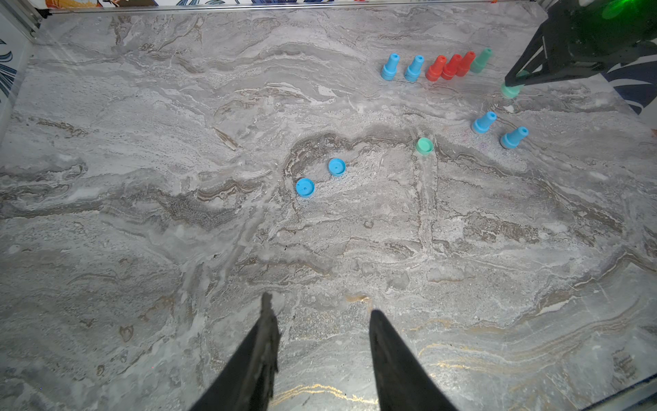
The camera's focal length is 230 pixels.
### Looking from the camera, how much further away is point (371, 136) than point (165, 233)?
about 9.3 centimetres

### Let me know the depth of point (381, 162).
about 36.4 centimetres

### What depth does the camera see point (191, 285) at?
about 26.9 centimetres

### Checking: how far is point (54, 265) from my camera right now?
about 26.2 centimetres

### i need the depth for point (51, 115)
about 33.5 centimetres

